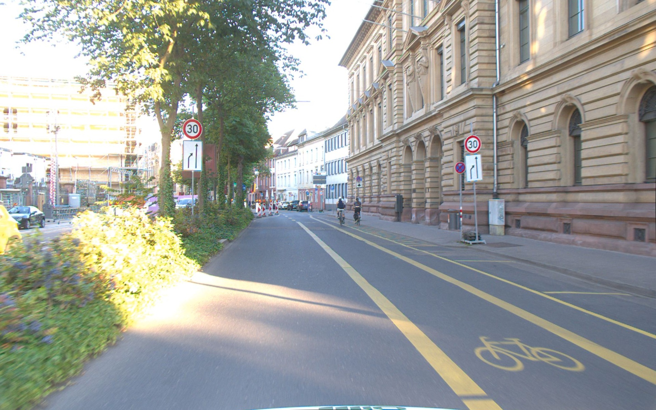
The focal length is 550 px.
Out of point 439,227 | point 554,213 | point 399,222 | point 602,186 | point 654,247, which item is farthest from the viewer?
point 399,222

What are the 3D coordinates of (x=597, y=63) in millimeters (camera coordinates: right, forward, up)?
(7760, 16195, 3864)

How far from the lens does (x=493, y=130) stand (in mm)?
23079

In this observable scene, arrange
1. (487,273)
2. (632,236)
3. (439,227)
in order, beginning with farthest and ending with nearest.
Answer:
(439,227) > (632,236) > (487,273)

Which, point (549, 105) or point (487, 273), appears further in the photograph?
point (549, 105)

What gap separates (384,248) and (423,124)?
15195 millimetres

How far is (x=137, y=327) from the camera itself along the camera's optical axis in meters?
6.45

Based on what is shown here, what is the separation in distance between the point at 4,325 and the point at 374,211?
145 feet

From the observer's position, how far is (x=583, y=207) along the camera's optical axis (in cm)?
1674

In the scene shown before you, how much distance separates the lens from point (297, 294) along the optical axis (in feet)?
29.2

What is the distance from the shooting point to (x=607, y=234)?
51.6 feet

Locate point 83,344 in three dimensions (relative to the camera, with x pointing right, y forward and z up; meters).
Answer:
(-2.29, 5.06, -1.25)

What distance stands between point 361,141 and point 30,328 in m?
51.3

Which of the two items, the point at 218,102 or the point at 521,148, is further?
the point at 218,102

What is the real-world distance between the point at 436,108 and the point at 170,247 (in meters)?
19.5

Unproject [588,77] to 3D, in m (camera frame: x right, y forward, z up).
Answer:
(7.71, 16.70, 3.60)

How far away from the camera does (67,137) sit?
79.2m

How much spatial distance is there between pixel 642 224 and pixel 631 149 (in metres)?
2.07

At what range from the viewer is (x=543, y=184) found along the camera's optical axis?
769 inches

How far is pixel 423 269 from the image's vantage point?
481 inches

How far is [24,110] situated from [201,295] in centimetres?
8319

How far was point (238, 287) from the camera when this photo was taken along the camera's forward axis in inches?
373

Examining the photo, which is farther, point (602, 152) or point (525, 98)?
point (525, 98)
